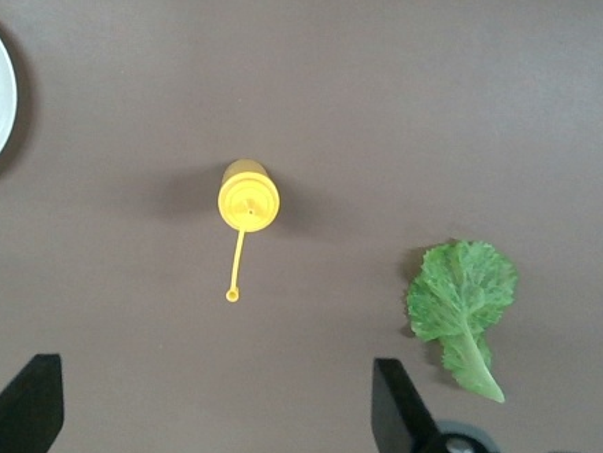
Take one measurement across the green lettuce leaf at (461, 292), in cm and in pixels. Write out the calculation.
Actual size ≈ 14.2 cm
Edge pixels: (452, 374), (467, 241)
Size in the image = √((467 − 452)² + (374 − 241)²) = 134 px
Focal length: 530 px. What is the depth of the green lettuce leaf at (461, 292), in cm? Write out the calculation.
Distance from the camera = focal length × actual size / size in the image = 530 × 14.2 / 134 = 56.2 cm
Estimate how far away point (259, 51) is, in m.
0.539
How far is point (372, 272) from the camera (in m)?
0.571
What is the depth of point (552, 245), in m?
0.572
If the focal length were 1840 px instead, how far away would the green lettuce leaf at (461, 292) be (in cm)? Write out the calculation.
Distance from the camera = focal length × actual size / size in the image = 1840 × 14.2 / 134 = 195.0 cm
